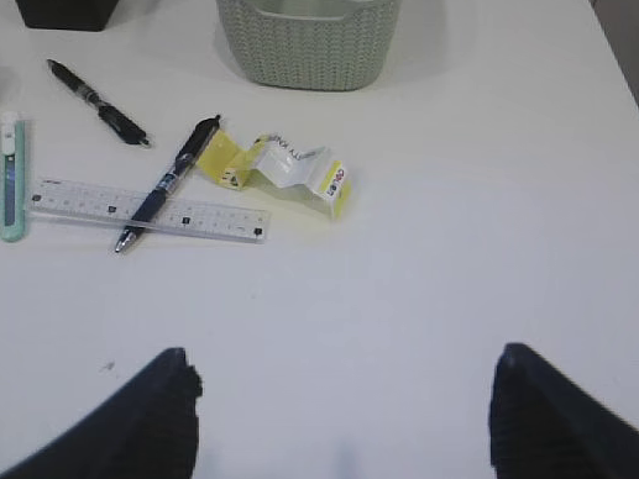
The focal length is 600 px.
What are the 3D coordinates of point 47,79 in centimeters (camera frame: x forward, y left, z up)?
(53.5, 23.3, 13.8)

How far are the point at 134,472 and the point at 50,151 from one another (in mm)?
445

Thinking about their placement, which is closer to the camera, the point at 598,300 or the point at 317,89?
the point at 598,300

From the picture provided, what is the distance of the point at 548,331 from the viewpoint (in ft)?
1.243

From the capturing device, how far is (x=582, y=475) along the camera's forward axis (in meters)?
0.079

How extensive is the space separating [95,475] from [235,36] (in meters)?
0.462

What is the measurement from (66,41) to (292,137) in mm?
246

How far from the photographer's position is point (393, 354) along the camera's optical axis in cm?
37.0

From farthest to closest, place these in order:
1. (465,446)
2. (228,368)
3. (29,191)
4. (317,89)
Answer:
(317,89)
(29,191)
(228,368)
(465,446)

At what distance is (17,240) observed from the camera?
0.426 m

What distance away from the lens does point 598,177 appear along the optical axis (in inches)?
18.20

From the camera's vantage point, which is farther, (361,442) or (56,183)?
(56,183)

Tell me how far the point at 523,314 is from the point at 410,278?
0.248 ft

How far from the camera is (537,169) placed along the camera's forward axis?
46.8cm

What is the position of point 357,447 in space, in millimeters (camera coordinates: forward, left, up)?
(336, -21, -115)

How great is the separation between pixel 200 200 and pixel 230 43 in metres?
0.147

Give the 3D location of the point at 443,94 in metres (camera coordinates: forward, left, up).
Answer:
(0.524, -0.108, 0.127)

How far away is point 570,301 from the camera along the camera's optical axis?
39.2 cm

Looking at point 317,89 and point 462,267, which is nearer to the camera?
point 462,267

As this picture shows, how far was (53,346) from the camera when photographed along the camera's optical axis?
37.6 centimetres

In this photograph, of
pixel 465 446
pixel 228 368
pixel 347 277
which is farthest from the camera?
pixel 347 277

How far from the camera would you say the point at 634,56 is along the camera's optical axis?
56.94 inches

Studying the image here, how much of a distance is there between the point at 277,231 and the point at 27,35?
0.334m
